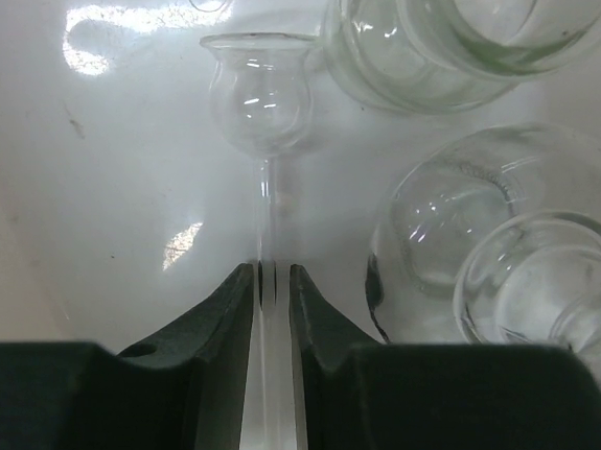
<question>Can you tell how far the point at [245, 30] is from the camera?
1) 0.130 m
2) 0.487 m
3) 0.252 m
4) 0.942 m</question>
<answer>1)</answer>
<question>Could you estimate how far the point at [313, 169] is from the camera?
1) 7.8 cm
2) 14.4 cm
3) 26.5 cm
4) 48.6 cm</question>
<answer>2)</answer>
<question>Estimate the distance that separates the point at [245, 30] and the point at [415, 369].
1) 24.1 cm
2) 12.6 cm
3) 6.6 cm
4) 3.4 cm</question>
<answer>2)</answer>
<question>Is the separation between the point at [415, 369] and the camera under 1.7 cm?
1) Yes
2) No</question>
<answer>2)</answer>
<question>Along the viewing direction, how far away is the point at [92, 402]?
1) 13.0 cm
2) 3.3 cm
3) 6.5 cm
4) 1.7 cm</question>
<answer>2)</answer>
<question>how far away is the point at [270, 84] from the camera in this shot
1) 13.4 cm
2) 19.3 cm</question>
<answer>1)</answer>
